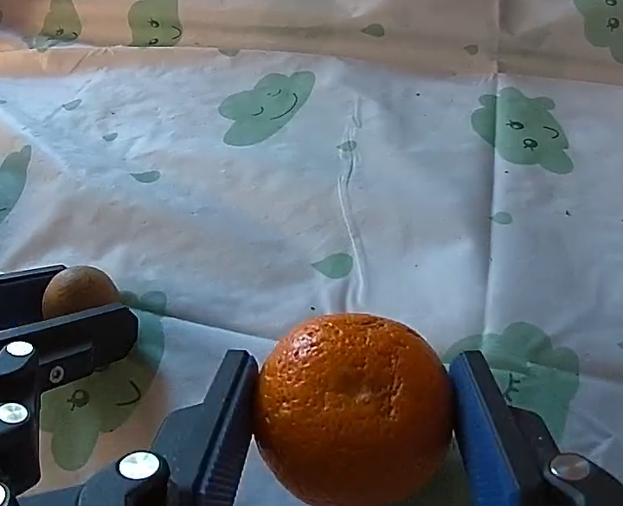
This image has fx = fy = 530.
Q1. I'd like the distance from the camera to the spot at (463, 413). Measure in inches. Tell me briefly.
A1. Close to 4.1 inches.

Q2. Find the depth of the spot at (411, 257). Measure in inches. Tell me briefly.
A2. About 6.9 inches from the camera.

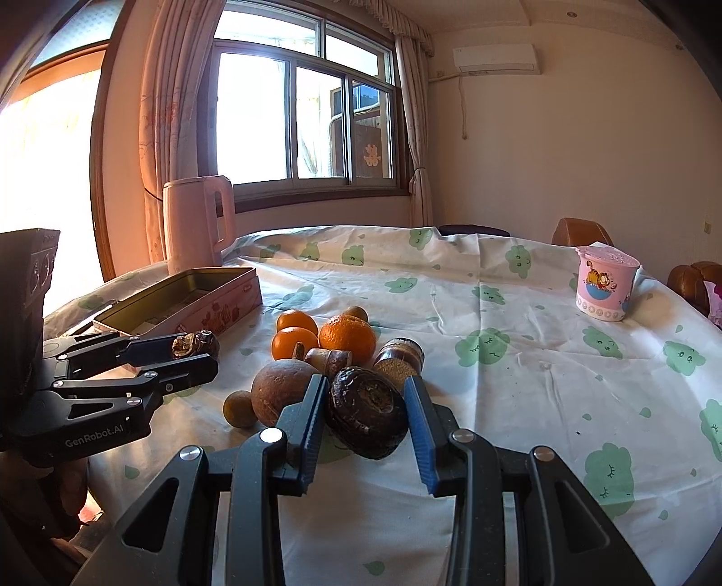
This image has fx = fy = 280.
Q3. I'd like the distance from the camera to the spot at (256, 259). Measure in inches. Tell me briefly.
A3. Close to 20.8 inches.

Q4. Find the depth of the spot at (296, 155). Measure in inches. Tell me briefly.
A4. About 57.3 inches from the camera.

